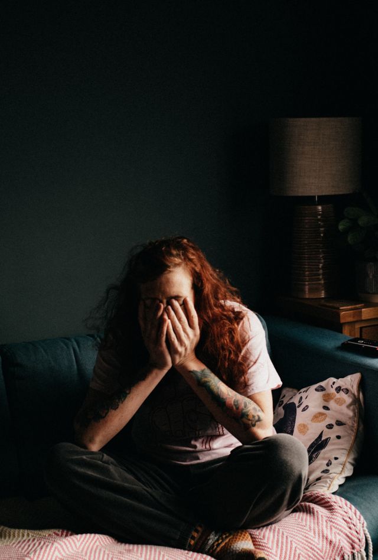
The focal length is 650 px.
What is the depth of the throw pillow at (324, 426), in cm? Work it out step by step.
Edges: (330, 377), (330, 494)
Actual size ≈ 34.9 cm
Apparent size = 494 - 377 = 117 px
Distance = focal length · actual size / apparent size = 650 · 34.9 / 117 = 193.9 cm
